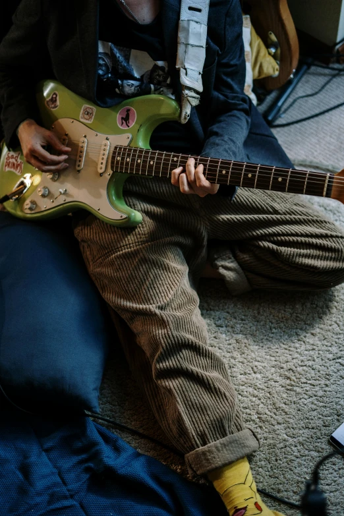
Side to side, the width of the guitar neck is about 0.05 m.
